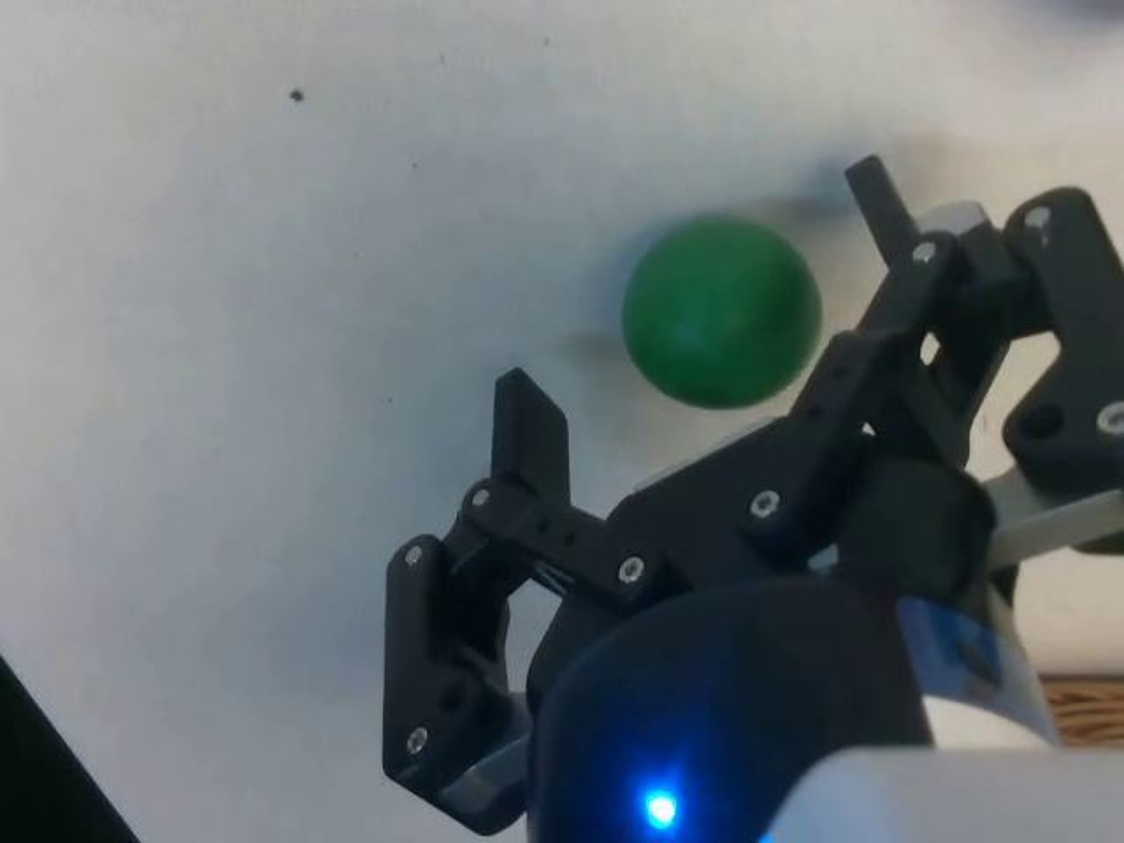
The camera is twenty-three centimetres above the table.
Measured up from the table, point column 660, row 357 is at four centimetres.
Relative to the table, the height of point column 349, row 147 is zero centimetres.
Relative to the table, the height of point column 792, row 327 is four centimetres.
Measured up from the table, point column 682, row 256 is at three centimetres.
